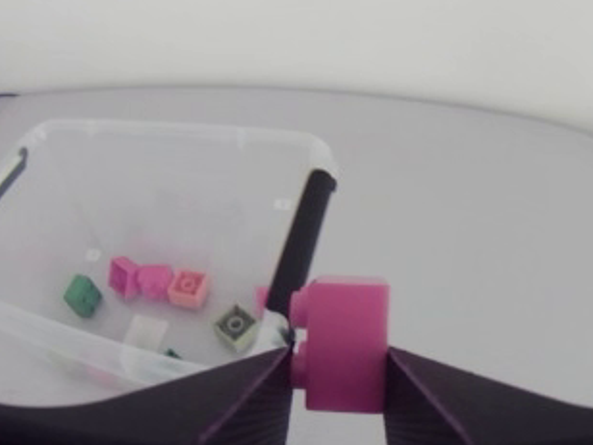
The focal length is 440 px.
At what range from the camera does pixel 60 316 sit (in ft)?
1.37

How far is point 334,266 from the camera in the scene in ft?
1.46

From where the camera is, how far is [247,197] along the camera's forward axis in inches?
13.96

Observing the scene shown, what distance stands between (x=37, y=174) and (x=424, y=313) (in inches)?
15.42

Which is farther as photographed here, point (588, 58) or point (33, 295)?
point (588, 58)

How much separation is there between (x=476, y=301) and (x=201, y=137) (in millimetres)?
300

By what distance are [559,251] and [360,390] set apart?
0.45m

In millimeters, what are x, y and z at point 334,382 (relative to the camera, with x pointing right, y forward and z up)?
(9, 102, -39)

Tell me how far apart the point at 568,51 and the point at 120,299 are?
2.299 feet

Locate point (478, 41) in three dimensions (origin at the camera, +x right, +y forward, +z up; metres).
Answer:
(0.266, 0.577, 0.276)

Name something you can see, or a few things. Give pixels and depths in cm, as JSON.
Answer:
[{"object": "pink brick", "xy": [337, 340], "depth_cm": 10.4}]

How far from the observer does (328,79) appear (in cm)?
68.4

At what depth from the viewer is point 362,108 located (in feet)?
2.14

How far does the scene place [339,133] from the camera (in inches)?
23.96

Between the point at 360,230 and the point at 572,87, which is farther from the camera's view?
the point at 572,87

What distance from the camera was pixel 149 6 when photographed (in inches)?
24.90

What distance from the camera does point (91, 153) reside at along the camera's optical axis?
363 millimetres

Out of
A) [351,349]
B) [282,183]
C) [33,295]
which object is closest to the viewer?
[351,349]
